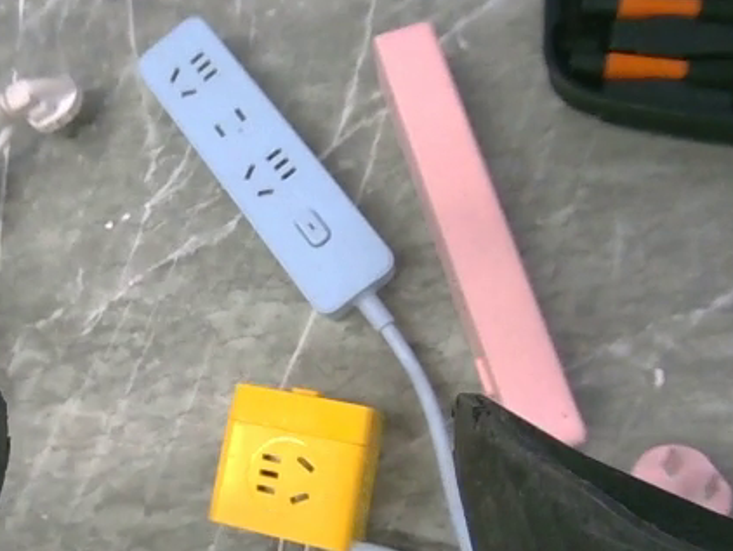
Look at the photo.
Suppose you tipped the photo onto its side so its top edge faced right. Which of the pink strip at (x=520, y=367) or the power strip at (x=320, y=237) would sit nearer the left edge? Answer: the pink strip
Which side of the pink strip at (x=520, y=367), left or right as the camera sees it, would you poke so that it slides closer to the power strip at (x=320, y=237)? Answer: right
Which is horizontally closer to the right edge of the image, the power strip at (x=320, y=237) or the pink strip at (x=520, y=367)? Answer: the pink strip
